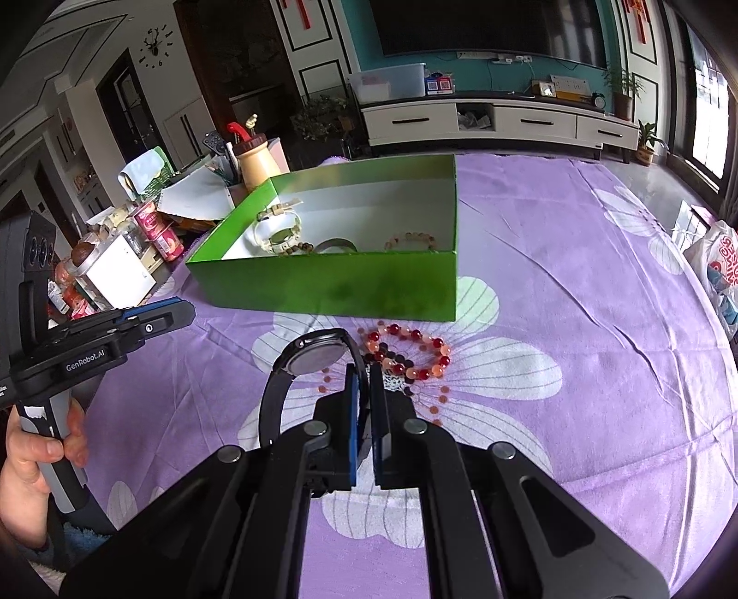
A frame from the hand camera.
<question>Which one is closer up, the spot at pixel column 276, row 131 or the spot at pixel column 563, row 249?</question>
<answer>The spot at pixel column 563, row 249</answer>
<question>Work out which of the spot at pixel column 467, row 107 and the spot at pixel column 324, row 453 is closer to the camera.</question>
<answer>The spot at pixel column 324, row 453</answer>
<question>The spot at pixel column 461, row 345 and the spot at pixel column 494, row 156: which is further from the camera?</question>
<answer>The spot at pixel column 494, row 156</answer>
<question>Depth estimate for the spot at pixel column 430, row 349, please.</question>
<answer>Around 21.9 centimetres</answer>
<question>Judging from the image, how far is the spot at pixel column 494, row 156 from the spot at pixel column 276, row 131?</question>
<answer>Around 346.8 centimetres</answer>
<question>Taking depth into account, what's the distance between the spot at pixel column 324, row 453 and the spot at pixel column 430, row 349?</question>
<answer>Around 16.0 centimetres</answer>
